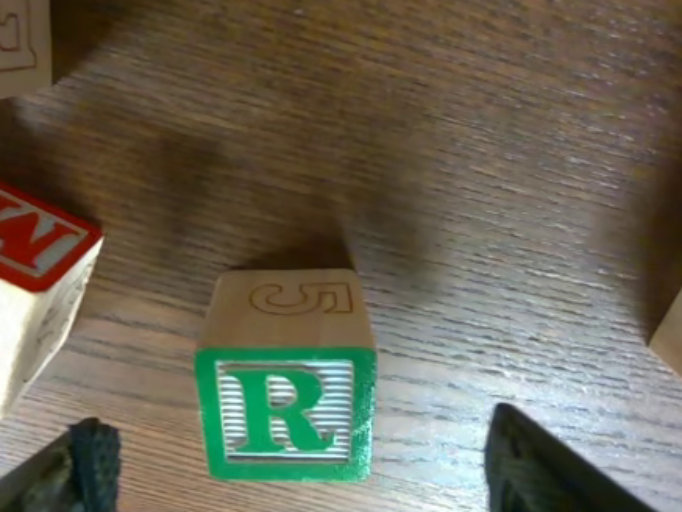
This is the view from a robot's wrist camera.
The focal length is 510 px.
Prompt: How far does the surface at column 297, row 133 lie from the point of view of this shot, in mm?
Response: 99 millimeters.

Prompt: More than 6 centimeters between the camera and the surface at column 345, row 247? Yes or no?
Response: Yes

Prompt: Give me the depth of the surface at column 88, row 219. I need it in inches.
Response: I'd estimate 4 inches.

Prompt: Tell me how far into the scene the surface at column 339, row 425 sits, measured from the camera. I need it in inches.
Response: Depth: 3 inches.

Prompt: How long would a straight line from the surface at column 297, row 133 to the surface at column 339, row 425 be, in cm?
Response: That's roughly 5 centimeters.

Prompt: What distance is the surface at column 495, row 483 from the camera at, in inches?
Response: Around 4 inches.

